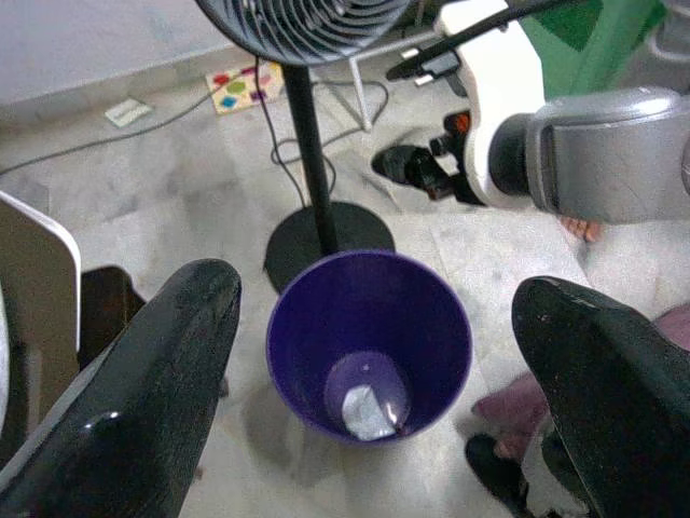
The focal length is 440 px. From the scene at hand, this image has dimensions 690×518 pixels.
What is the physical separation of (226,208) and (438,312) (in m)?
0.610

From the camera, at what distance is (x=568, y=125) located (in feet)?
0.698

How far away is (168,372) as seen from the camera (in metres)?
0.064

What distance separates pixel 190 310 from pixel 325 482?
2.517 feet

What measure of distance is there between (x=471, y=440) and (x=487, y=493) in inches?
3.29

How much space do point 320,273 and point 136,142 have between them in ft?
2.641

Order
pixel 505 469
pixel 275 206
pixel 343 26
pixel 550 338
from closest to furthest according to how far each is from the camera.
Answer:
pixel 550 338 < pixel 343 26 < pixel 505 469 < pixel 275 206

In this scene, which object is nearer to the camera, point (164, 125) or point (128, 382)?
point (128, 382)

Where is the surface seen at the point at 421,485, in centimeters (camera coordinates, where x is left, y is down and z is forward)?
(-12.1, 38.3, 73.8)

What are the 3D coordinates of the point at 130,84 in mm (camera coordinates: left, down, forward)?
(609, -483, 1220)

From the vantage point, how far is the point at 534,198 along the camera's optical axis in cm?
24.8

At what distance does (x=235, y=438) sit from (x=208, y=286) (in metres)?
0.788

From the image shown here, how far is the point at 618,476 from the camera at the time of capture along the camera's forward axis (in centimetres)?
6.8

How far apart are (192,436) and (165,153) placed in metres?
1.191

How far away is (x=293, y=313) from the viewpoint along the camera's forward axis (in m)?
0.638

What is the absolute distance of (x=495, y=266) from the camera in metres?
0.954

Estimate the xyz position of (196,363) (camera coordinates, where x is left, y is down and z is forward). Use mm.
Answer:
(26, 18, 75)

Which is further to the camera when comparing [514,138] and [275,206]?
[275,206]

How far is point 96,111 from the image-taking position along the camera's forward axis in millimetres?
1222

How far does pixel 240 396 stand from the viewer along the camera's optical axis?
821 millimetres

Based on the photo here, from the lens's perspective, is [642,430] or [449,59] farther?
[449,59]

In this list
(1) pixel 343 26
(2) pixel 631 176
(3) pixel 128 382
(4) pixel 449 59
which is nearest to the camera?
(3) pixel 128 382

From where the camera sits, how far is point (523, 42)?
248 mm
